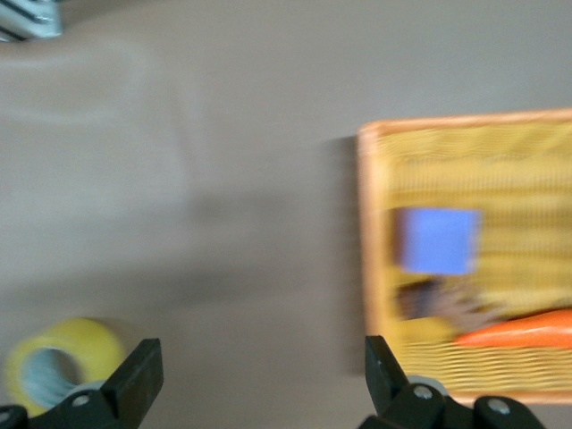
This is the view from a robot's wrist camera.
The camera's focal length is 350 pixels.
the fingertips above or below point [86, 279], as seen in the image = below
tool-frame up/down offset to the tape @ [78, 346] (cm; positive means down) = 10.5
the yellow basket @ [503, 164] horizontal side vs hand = right
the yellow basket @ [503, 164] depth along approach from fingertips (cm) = 22.3
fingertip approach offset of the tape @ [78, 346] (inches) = 7.8
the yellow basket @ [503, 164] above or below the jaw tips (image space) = above
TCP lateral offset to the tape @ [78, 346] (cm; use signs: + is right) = -21.5
